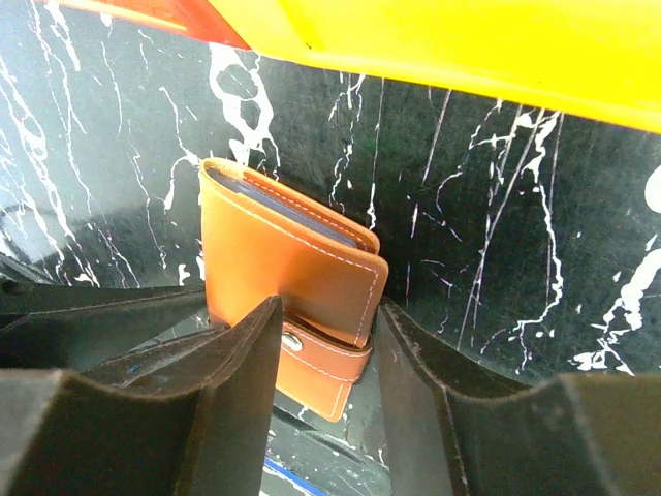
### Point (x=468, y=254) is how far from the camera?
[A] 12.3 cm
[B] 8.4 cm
[A] 12.3 cm

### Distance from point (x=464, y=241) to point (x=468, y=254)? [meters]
0.005 m

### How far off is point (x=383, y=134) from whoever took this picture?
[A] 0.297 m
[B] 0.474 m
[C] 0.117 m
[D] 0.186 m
[C] 0.117 m

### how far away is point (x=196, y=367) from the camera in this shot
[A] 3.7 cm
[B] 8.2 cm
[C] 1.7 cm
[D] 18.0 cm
[B] 8.2 cm

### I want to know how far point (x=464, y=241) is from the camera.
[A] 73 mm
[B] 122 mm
[B] 122 mm

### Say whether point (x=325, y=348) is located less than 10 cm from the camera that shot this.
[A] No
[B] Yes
[A] No

